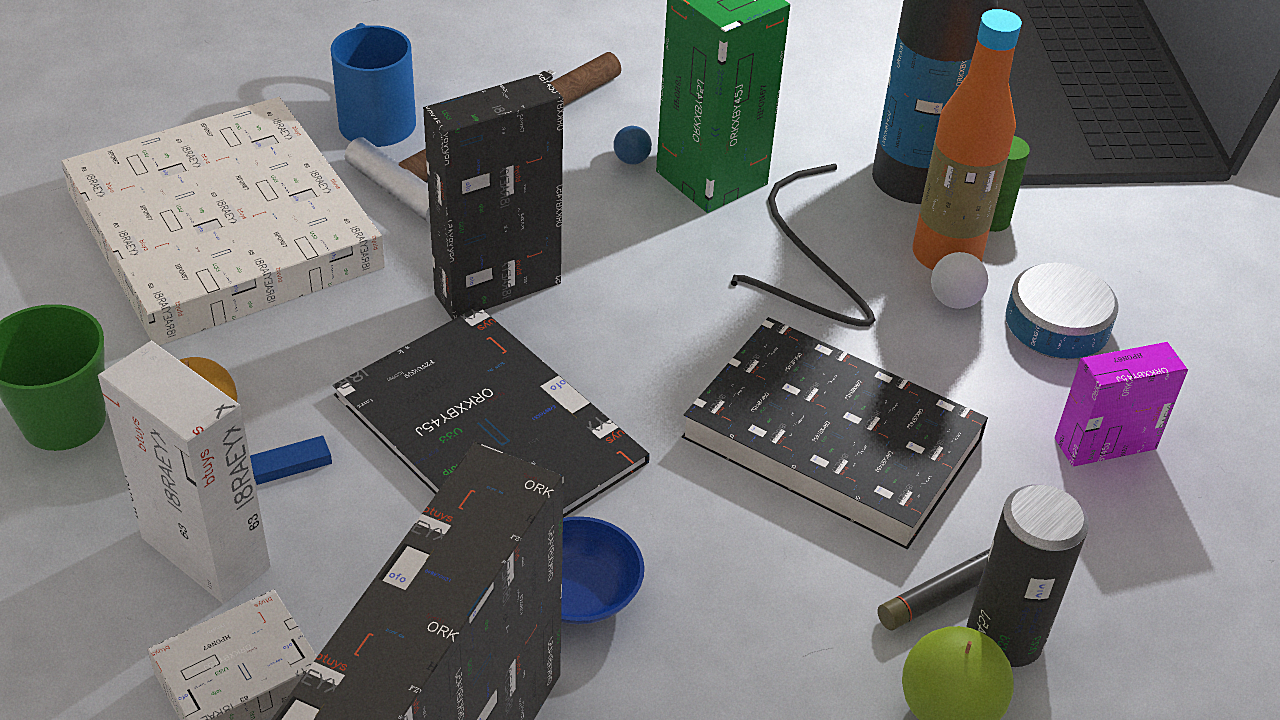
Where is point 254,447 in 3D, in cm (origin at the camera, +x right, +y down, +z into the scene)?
(-28.4, 6.4, 120.4)

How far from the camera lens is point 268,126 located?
1418 mm

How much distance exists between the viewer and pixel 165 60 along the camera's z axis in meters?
1.542

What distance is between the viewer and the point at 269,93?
4.961ft

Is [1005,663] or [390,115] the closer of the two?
[1005,663]

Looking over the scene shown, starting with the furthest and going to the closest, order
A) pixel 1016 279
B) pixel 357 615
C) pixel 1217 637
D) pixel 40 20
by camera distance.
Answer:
1. pixel 40 20
2. pixel 1016 279
3. pixel 1217 637
4. pixel 357 615

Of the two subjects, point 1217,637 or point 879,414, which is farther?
point 879,414

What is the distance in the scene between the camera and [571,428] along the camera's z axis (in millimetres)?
1216

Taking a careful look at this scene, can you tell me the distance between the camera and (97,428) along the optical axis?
1203mm

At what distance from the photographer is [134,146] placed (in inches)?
54.74

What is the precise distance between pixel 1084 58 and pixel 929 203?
0.354 m

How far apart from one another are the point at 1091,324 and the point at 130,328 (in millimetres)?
757

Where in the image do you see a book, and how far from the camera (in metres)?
(835, 430), 1.207 metres

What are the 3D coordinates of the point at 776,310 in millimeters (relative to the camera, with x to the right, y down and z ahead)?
(111, -40, 1334)

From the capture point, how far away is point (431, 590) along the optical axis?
871 millimetres

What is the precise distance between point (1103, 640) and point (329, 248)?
0.660 m

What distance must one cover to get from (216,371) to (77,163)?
11.91 inches

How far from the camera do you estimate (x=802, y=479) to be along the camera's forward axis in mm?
1183
